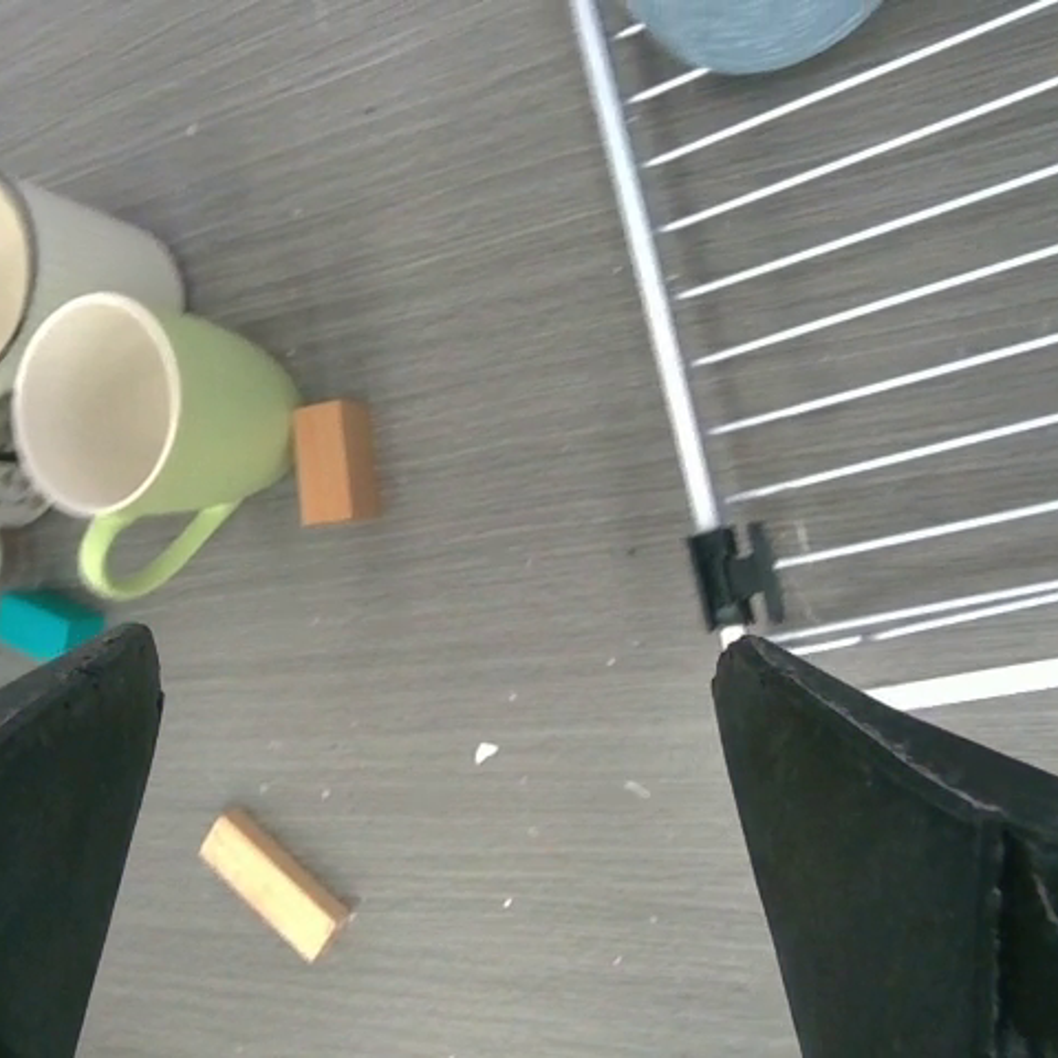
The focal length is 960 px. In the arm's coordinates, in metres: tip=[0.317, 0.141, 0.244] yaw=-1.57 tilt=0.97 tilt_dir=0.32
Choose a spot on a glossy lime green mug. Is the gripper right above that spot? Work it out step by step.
Glossy lime green mug: pixel (104, 362)
Spot straight below the gripper: (705, 600)
Error right in the image ≈ -0.223 m
Error up in the image ≈ 0.096 m
Image right, in the arm's axes = (cos(yaw), sin(yaw)) = (cos(-1.57), sin(-1.57)) = (0.001, -1.000)
Image up, in the arm's axes = (-sin(yaw), cos(yaw)) = (1.000, 0.001)
Move = error right * image right + error up * image up = -0.223 * (0.001, -1.000) + 0.096 * (1.000, 0.001) = (0.096, 0.223) m
Target = tip + move = (0.317, 0.141) + (0.096, 0.223) = (0.413, 0.364) m
Distance to move = sqrt(0.096^2 + 0.223^2) = 0.243 m
Lined up (within 0.02 m)? 0.243 >= 0.02, so no
